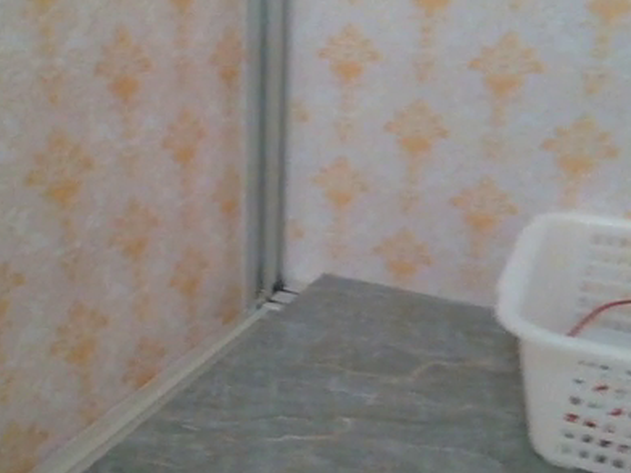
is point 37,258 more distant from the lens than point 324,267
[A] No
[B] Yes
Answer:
A
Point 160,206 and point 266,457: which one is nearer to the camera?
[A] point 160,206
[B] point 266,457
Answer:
B
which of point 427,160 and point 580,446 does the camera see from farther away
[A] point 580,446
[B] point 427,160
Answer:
B
